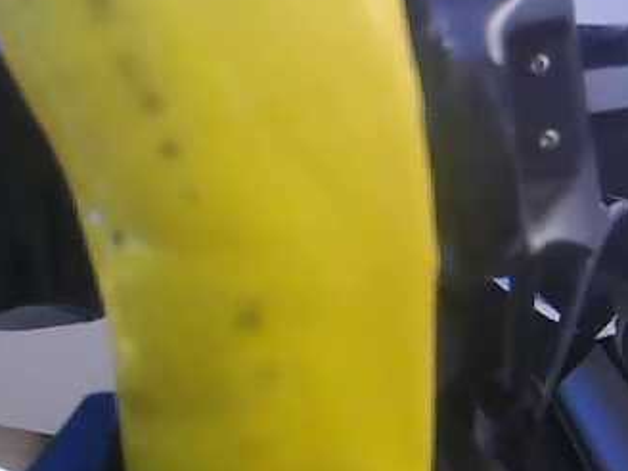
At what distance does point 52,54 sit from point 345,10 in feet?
0.08

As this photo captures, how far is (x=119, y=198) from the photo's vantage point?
0.08 m

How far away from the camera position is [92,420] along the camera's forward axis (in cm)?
10.7

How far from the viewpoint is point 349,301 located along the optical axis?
8.0 cm

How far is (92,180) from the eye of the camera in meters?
0.08

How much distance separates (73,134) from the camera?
0.07 meters

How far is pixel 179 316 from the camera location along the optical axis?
7.9 cm

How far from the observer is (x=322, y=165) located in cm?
7.6

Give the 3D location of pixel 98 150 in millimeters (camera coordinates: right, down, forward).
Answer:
(-17, -7, 75)

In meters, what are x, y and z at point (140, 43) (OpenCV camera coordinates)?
(-0.013, -0.015, 0.071)

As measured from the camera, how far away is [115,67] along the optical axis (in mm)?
72

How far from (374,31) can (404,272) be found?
0.81 inches

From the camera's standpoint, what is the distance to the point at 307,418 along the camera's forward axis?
81 millimetres

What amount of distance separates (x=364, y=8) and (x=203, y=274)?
0.082ft

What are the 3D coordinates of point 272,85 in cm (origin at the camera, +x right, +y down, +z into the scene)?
(-0.3, -1.2, 7.3)

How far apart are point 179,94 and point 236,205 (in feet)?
0.03
